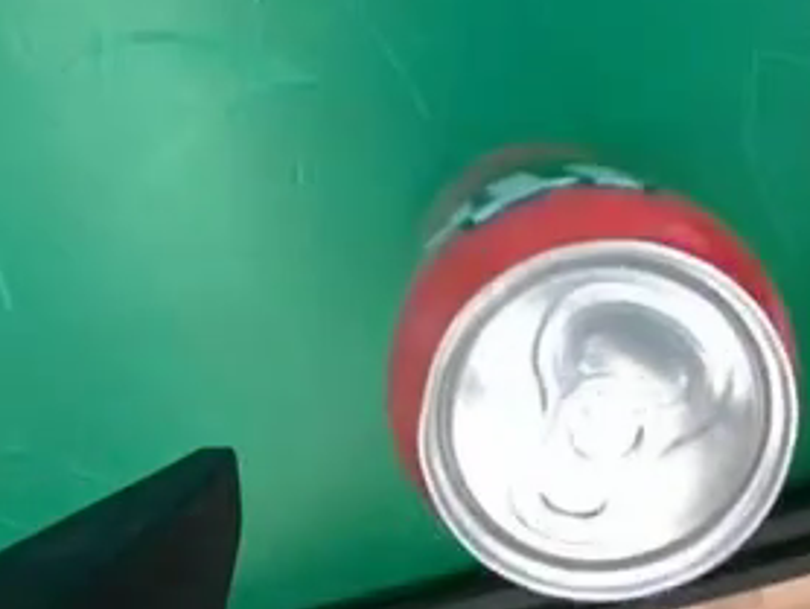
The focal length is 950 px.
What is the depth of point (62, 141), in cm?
24.9
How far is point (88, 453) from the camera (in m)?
0.27
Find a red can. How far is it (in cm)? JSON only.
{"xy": [590, 374], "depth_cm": 15.5}
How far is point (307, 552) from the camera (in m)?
0.28
